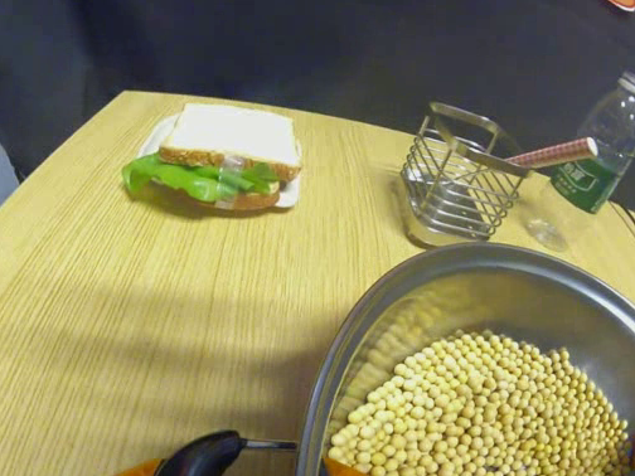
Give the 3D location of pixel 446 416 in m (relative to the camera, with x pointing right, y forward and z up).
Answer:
(0.067, 0.170, -0.094)

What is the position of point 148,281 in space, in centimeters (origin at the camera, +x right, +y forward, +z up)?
(-10.4, 23.0, -3.0)

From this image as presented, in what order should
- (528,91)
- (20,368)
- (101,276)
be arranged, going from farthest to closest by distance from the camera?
1. (528,91)
2. (101,276)
3. (20,368)

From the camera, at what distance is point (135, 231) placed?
0.856 ft

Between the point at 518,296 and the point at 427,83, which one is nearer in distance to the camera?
the point at 518,296

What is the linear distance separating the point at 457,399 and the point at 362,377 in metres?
0.06

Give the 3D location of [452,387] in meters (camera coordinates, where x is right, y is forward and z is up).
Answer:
(0.072, 0.184, -0.082)

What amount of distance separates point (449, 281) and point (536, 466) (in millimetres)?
125

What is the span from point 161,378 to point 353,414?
3.95 inches

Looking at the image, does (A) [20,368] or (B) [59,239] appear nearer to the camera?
(A) [20,368]

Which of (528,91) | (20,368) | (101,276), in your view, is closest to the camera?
(20,368)

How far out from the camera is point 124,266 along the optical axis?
0.23 m

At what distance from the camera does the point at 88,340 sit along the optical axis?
187 mm

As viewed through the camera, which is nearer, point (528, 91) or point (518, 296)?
point (518, 296)

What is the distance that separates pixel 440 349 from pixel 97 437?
0.18m

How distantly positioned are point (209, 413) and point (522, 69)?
1.732 ft

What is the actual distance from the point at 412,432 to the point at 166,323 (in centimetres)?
14.8

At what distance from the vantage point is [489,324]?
0.21 metres

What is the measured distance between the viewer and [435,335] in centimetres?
20.1

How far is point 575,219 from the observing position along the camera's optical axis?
397mm

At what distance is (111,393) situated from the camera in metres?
0.17

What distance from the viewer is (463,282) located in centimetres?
19.1

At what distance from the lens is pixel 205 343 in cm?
20.8
